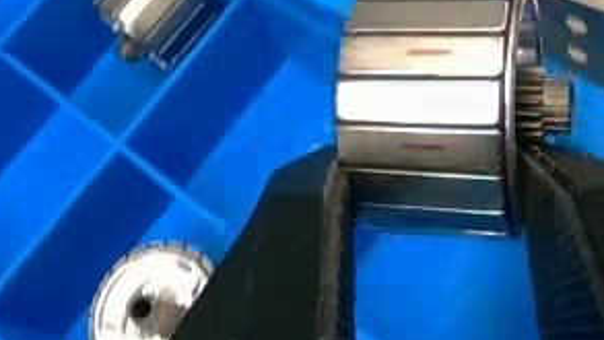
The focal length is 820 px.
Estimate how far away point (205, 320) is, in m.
0.07
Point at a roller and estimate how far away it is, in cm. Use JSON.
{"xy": [427, 99], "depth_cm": 9.4}
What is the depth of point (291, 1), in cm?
19.0
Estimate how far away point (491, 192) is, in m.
0.10
